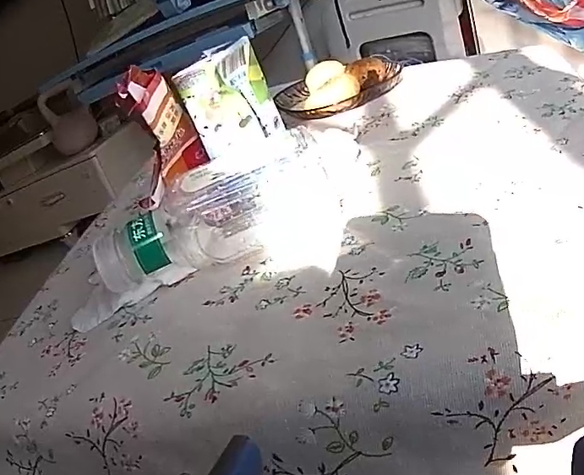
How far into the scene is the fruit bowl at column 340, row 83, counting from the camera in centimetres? 52.4 centimetres
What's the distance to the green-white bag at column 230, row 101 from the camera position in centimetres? 33.7 centimetres
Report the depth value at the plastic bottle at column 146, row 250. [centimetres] 31.4 centimetres
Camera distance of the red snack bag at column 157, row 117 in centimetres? 32.5 centimetres
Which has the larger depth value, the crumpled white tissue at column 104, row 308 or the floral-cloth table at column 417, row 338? the crumpled white tissue
